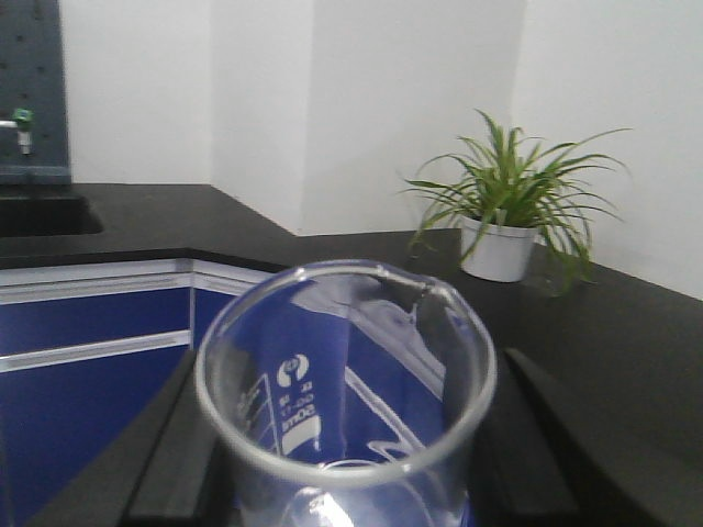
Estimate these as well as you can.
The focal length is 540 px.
Could you estimate how far point (584, 126) is from the camera? In meters, please. A rough figure will do. Digits only.
1.4

Tell me how far into the scene point (129, 43) sits, measured from the camera. In meters, please. A rough figure will do. Digits only.
1.6

Depth reading at point (476, 86)? In meters, please. A rough figure will do. Digits only.
1.5

Give me the range from the camera to point (650, 278). In meters, please. A rough figure will do. Digits only.
1.3

Which of point (484, 205) or point (233, 440) is the shorter distance from the camera?
point (233, 440)

How far is point (56, 198) from where the picture was taken? In meters, please. A rough figure will do. Digits only.
1.4

